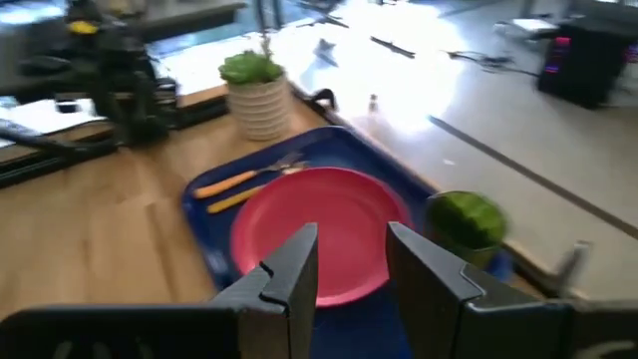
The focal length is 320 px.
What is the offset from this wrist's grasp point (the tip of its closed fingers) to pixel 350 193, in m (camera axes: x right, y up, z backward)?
(0.031, -0.004, -0.433)

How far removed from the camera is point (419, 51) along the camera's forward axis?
126.36 inches

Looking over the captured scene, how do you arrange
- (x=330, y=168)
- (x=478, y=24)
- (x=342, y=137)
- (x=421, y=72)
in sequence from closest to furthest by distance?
(x=330, y=168) < (x=342, y=137) < (x=421, y=72) < (x=478, y=24)

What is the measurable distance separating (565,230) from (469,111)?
113.0 cm

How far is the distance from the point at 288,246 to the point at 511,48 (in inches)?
147.71

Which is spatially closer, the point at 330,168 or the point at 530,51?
the point at 330,168

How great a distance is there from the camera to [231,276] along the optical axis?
1.496ft

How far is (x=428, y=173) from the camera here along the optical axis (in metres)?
1.892

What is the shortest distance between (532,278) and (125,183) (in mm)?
702

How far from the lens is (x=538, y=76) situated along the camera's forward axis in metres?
2.587

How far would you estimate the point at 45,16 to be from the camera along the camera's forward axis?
48.20 inches

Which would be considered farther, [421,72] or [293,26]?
[293,26]

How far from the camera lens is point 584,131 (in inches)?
82.89

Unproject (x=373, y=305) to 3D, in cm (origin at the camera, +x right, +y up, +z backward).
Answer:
(6.2, -16.0, -41.5)

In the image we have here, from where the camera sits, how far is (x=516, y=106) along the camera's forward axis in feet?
7.825

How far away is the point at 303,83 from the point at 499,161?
67.70 inches

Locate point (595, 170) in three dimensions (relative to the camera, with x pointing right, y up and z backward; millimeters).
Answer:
(1543, 60, -1830)

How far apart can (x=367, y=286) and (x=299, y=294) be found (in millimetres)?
356

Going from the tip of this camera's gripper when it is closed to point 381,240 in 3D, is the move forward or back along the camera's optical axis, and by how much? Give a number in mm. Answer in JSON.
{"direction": "forward", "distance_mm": 358}

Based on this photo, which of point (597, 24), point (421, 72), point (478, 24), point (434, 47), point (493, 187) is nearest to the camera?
point (493, 187)

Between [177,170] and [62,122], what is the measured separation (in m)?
0.428

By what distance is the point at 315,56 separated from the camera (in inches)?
131.27

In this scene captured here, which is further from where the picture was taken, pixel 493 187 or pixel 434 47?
pixel 434 47

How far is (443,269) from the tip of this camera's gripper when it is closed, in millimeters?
40

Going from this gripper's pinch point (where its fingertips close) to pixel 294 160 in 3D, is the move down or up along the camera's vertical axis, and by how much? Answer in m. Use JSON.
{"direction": "up", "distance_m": 0.059}

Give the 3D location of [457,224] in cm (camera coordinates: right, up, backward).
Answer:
(16.5, -5.6, -40.6)

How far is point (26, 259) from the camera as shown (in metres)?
0.499
